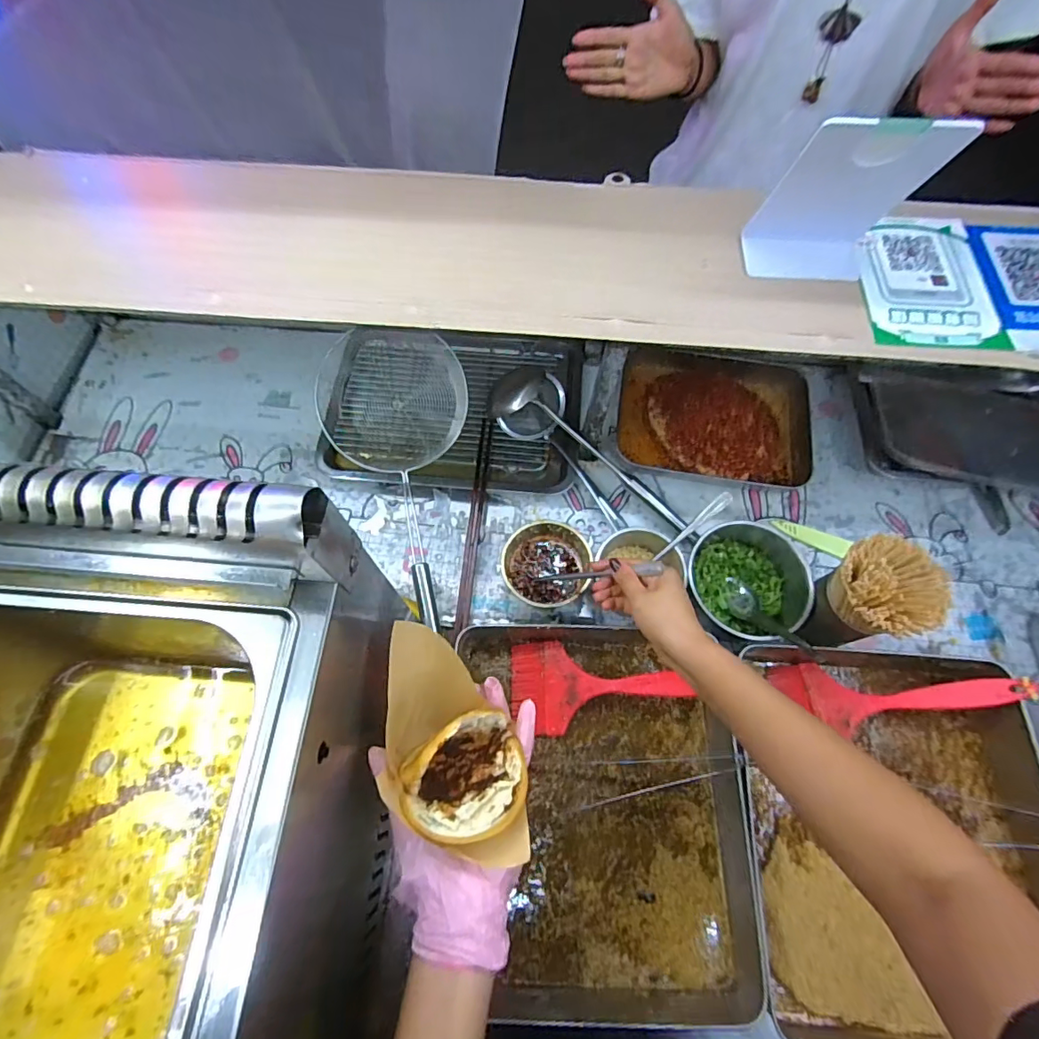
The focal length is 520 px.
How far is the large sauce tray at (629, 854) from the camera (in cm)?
52.7
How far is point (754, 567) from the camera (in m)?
0.561
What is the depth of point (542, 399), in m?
0.641
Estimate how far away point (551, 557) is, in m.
0.592
